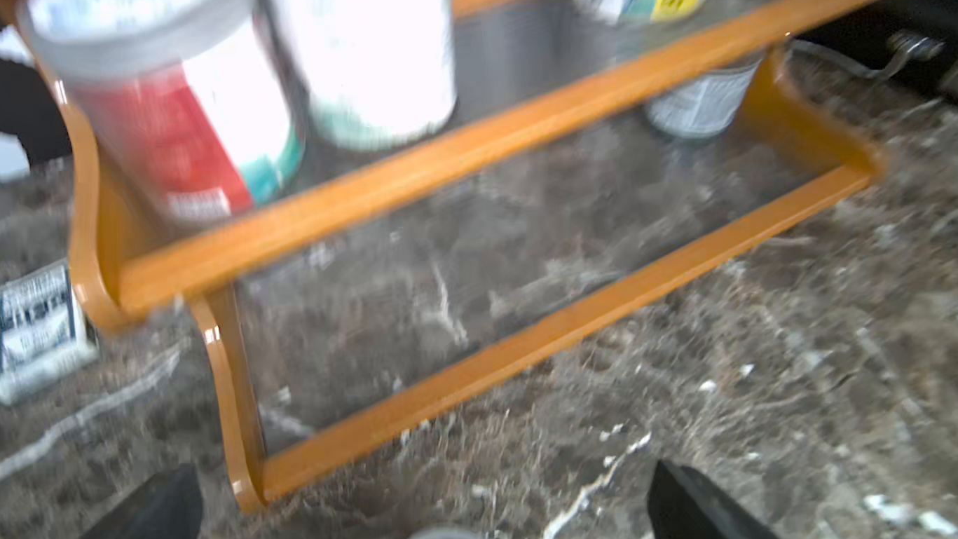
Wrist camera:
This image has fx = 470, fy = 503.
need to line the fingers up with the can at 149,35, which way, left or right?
Left, I think.
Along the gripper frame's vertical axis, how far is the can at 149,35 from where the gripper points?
Move the gripper 6.8 cm up.
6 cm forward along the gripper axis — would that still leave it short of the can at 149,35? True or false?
True.
